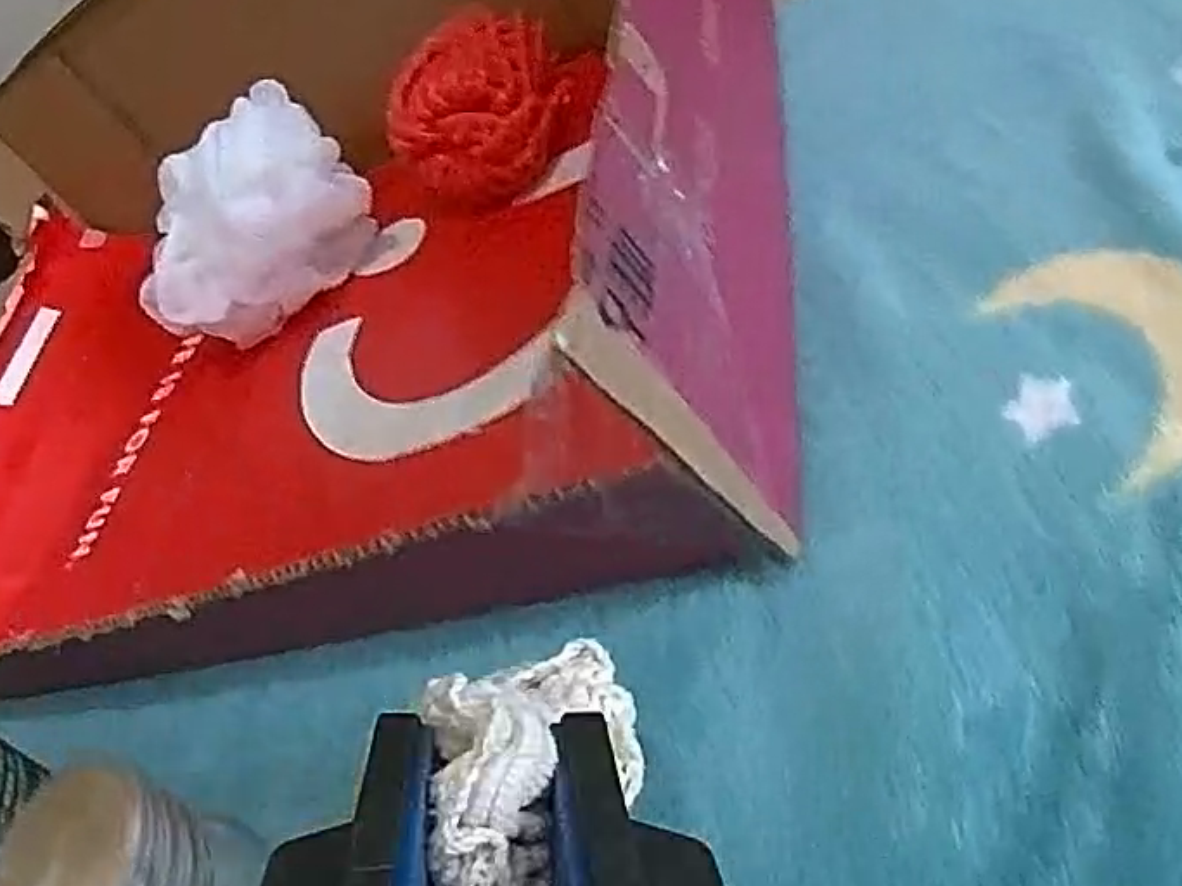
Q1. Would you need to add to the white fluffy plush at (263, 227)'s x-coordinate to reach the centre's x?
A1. Yes

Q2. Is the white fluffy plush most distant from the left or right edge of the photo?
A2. Right

